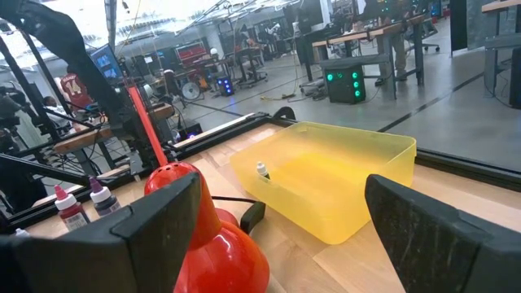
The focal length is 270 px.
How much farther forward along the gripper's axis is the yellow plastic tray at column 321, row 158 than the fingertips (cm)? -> 38.8 centimeters.
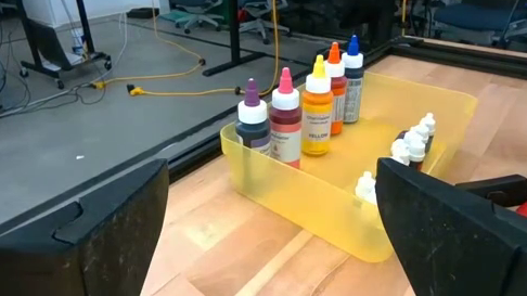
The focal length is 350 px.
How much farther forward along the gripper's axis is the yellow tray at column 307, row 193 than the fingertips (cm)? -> 16.4 centimeters.
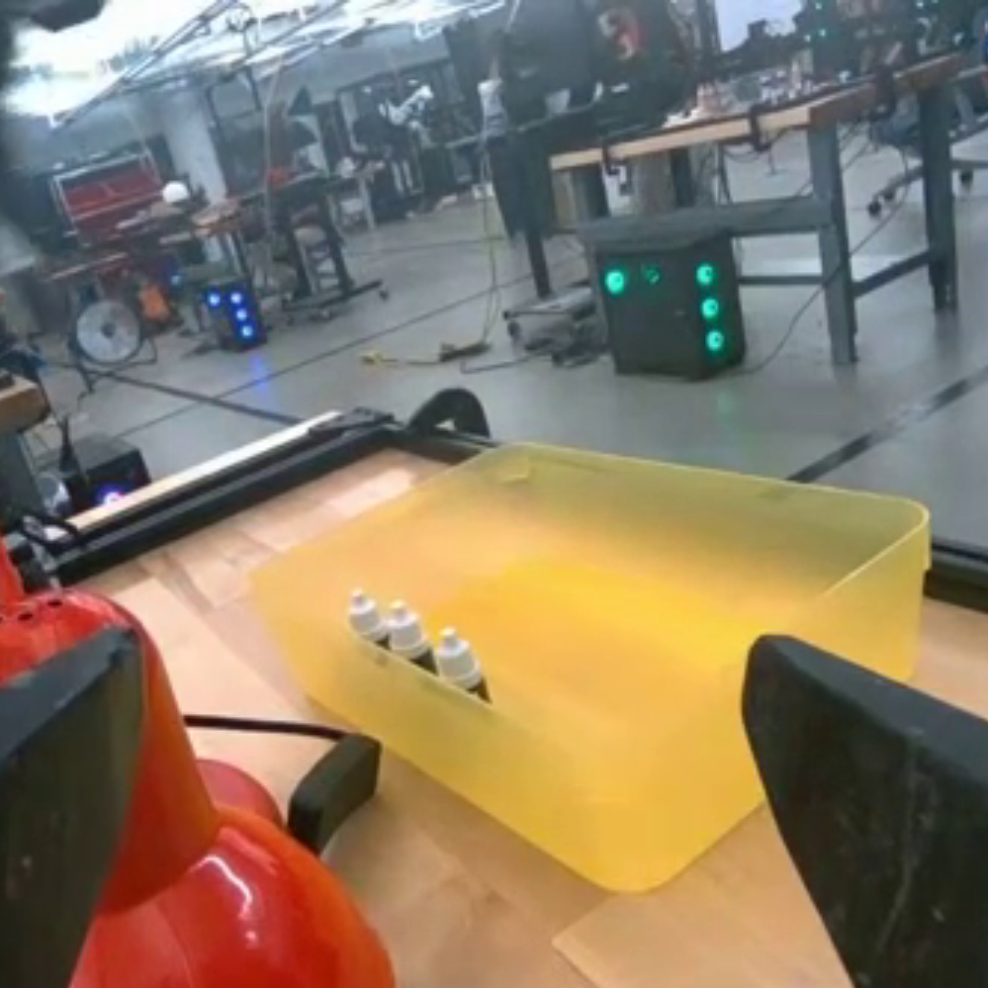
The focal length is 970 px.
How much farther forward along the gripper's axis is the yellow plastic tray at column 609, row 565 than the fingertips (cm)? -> 38.0 centimeters.
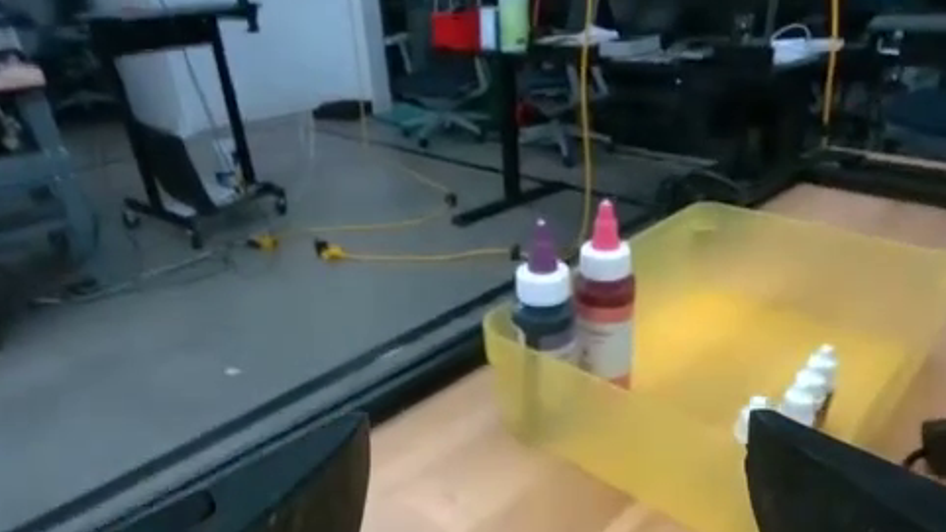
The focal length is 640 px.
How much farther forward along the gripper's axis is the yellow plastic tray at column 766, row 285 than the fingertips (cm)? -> 36.7 centimeters.
